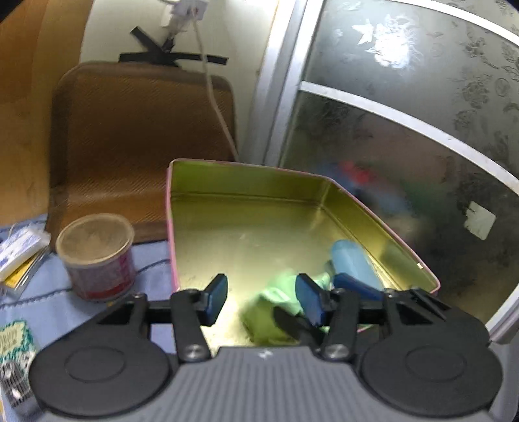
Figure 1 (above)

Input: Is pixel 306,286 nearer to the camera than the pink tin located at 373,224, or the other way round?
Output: pixel 306,286
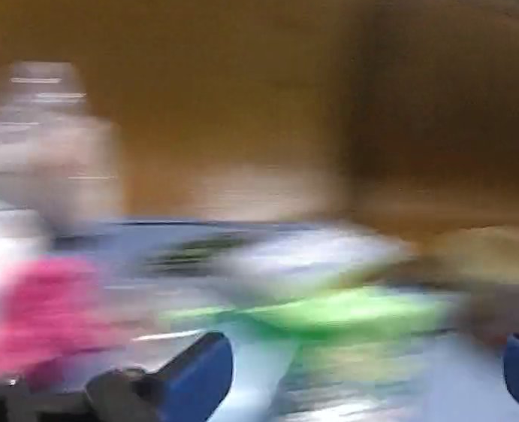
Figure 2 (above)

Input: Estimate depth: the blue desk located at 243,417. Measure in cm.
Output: 25.7 cm
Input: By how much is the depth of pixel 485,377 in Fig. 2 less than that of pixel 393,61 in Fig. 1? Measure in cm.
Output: 5.0 cm
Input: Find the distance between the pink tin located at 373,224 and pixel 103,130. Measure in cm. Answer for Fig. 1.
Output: 46.5 cm
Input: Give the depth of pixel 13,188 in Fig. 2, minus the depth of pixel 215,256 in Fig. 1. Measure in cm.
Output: 12.7 cm
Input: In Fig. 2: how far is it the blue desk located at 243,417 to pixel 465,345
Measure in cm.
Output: 15.0 cm
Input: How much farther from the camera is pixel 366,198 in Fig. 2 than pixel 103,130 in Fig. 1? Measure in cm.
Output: 21.6 cm
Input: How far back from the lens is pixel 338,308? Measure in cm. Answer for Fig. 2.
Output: 32.3 cm
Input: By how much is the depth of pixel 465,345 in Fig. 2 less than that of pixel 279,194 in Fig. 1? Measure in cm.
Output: 12.6 cm
